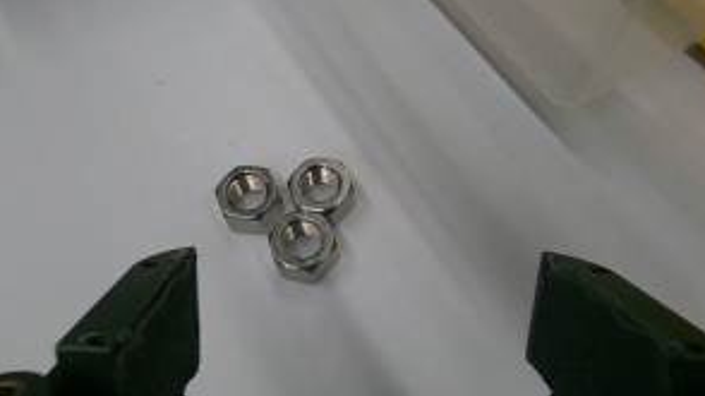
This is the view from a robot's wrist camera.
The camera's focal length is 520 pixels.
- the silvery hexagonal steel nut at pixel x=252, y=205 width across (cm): 2.2
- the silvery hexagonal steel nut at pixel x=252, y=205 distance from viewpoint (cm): 19.1
